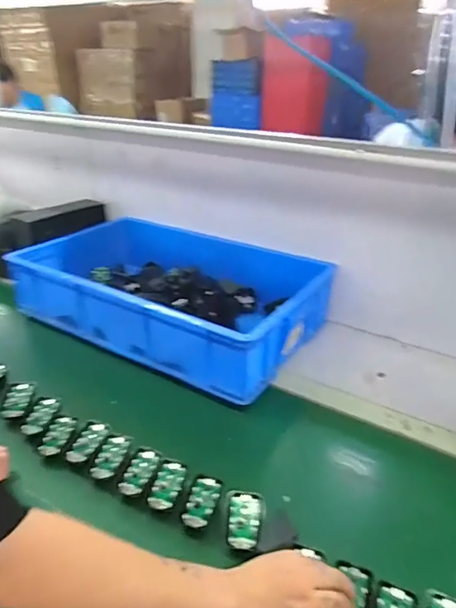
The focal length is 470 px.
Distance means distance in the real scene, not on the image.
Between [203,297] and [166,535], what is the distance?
0.56 metres

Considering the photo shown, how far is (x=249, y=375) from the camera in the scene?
801 millimetres

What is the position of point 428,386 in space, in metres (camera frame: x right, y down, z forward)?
(0.364, 0.149, 0.863)

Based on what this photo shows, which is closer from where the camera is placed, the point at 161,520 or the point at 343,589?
the point at 343,589

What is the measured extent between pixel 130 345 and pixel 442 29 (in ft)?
4.10

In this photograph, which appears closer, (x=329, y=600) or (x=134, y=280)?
(x=329, y=600)

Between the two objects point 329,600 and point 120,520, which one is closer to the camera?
point 329,600

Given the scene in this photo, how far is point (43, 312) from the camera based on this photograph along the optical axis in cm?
105.8

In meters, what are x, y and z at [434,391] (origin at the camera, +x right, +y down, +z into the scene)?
(0.372, 0.157, 0.857)

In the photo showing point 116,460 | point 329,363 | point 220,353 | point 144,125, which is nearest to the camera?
point 116,460

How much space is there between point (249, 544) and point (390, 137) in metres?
1.26

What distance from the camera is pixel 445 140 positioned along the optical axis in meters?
1.20

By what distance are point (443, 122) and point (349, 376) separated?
0.71m

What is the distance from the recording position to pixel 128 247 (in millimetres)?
1276

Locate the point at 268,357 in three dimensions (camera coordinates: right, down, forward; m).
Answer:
(0.073, 0.095, 0.847)

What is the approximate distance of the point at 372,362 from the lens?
37.40 inches

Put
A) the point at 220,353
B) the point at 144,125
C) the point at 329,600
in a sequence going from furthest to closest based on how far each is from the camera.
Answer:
1. the point at 144,125
2. the point at 220,353
3. the point at 329,600

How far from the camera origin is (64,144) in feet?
4.67

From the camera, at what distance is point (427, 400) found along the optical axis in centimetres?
84.9

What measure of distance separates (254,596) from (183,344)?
443 mm

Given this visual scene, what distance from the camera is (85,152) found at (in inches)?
55.39

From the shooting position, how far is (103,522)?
63.6 cm

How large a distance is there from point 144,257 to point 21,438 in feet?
2.08
